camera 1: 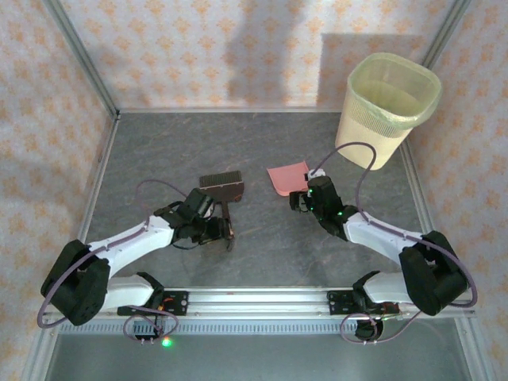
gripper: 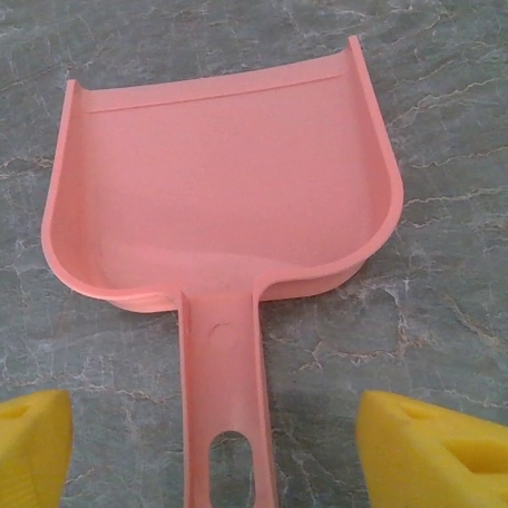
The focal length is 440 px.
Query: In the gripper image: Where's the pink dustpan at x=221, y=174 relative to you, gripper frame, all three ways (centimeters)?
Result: Right by 0.3 cm, up by 1.6 cm, forward by 12.4 cm.
